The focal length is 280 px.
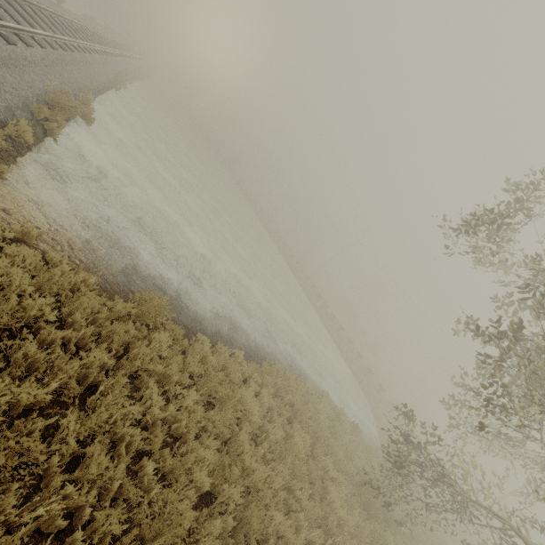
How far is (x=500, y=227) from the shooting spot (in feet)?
21.3

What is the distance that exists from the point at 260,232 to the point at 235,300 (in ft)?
96.1

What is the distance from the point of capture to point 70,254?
5887 mm

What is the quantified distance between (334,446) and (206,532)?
6.65 metres

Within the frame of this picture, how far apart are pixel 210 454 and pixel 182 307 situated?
4.32 m

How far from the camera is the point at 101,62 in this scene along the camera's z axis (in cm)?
1874

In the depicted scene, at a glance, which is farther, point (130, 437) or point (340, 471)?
point (340, 471)

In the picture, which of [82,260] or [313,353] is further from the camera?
[313,353]

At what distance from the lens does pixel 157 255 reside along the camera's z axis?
934cm

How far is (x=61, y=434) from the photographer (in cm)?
337

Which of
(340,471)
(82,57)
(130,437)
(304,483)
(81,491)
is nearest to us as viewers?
(81,491)

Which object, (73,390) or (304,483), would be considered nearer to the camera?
(73,390)

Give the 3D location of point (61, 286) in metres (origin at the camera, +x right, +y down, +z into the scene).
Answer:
(-3.56, 0.24, 4.74)

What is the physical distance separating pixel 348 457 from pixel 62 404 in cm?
1041

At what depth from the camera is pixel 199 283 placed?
1074cm

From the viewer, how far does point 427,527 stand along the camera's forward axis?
38.4 feet

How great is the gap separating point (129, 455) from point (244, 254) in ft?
61.6

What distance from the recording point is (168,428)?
5.01 meters

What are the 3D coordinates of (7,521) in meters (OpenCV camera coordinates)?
(-2.56, 2.41, 2.68)

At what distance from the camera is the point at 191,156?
3444cm

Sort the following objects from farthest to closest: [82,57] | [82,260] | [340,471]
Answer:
[82,57] → [340,471] → [82,260]
